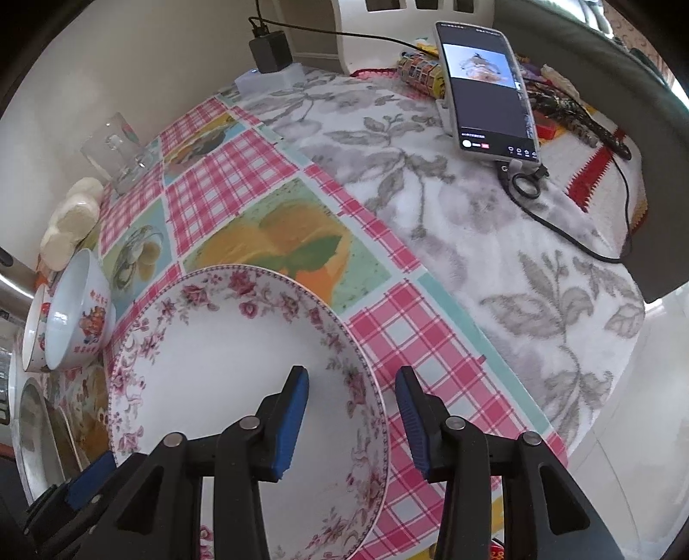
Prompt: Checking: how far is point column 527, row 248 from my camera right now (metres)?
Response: 0.14m from the camera.

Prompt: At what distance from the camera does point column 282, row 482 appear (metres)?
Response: 0.11m from the camera.

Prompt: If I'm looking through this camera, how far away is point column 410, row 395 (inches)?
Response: Close to 4in.

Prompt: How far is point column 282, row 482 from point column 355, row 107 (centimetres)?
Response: Close to 33cm.

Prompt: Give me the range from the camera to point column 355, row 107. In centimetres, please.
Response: Roughly 23cm from the viewpoint.

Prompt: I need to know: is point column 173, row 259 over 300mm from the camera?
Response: no

